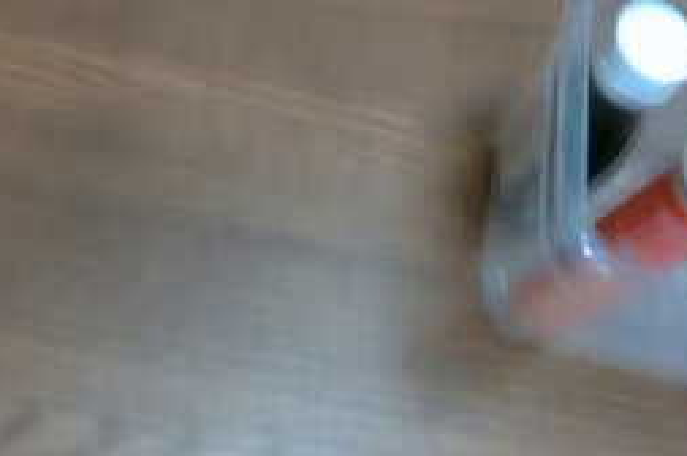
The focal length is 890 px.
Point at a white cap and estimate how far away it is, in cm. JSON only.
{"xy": [644, 63], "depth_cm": 29.5}
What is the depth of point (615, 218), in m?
0.298
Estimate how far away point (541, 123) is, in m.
0.343
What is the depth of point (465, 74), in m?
0.423
